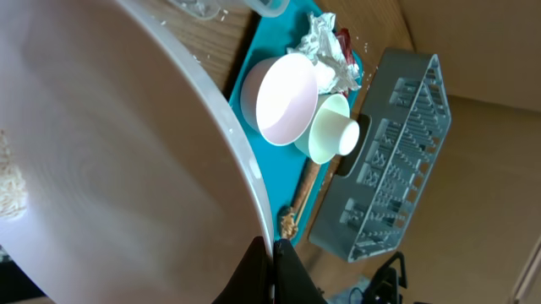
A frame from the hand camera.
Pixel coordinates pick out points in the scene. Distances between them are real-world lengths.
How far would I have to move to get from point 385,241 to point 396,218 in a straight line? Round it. 9 cm.
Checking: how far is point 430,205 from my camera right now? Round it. 104 cm.
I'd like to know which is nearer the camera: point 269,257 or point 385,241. Point 269,257.
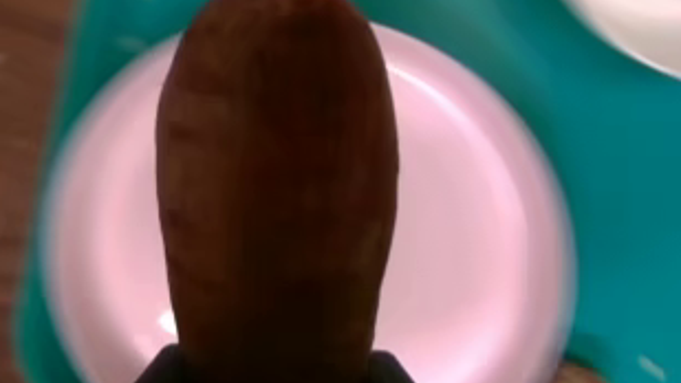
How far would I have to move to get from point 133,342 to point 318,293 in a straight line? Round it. 23 cm.
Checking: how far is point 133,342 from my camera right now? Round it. 29 cm.
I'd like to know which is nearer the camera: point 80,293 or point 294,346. Point 294,346.
